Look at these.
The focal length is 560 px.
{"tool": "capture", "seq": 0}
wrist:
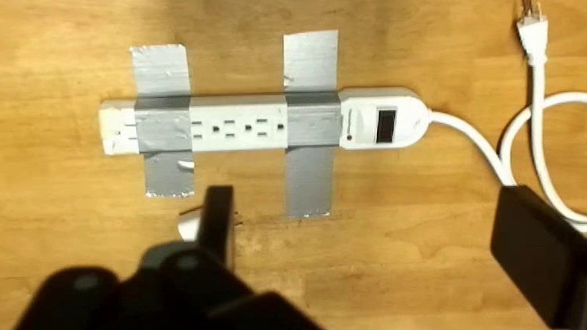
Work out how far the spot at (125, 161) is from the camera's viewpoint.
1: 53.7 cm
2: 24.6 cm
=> 1
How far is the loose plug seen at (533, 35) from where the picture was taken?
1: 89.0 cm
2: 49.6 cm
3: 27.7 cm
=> 2
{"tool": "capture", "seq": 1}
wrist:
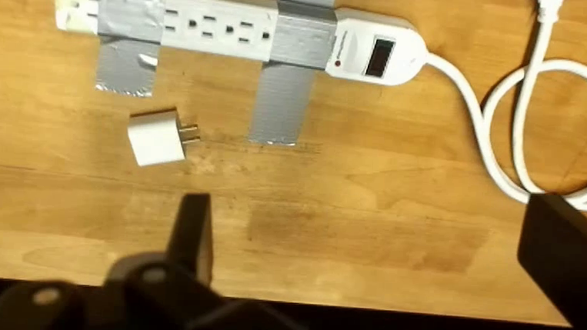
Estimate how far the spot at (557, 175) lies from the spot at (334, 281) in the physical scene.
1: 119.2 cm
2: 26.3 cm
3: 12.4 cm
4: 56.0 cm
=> 2
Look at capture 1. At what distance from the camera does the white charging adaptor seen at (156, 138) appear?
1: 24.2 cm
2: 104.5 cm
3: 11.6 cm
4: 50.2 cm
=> 4
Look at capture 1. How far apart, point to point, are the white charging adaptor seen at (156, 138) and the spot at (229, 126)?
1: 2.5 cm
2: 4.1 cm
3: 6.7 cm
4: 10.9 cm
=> 3
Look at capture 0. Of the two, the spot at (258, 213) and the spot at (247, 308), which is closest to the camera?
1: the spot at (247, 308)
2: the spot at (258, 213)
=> 1
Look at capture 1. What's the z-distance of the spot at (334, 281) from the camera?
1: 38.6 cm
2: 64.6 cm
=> 2
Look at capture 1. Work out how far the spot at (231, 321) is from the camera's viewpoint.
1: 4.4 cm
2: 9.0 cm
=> 2
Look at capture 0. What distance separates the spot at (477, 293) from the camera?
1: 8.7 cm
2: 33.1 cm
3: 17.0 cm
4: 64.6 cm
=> 4
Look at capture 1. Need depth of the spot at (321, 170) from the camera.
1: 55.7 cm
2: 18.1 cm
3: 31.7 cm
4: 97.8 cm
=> 1
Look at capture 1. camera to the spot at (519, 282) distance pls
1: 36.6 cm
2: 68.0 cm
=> 2
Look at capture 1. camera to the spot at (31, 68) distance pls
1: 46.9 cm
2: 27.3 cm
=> 1
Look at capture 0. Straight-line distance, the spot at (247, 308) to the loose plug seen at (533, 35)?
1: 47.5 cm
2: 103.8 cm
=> 1
